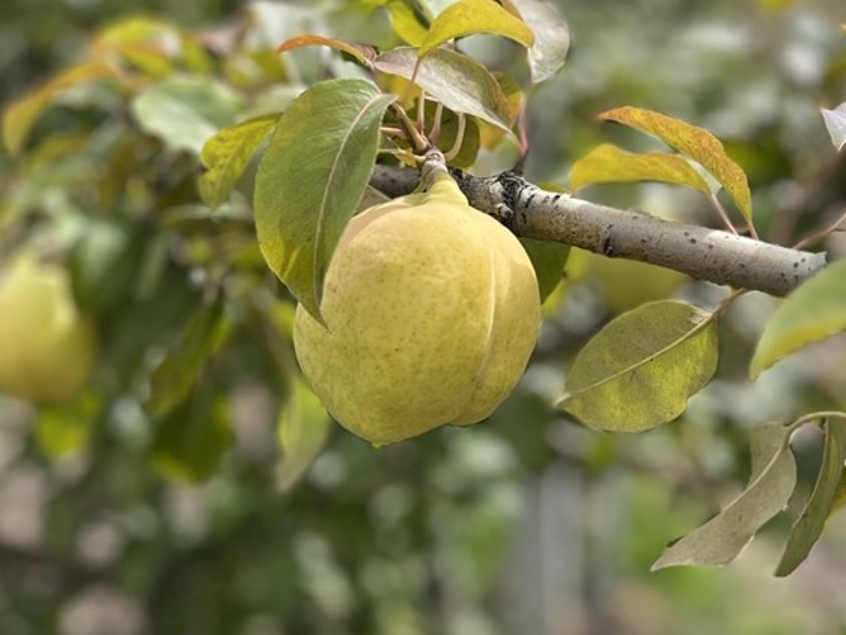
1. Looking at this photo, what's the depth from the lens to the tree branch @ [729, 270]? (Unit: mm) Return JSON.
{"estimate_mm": 446}
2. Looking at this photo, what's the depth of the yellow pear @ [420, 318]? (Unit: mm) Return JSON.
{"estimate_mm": 483}
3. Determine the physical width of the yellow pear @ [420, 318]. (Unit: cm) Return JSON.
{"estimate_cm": 8}
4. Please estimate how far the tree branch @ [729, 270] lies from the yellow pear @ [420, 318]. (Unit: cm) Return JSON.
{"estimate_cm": 9}
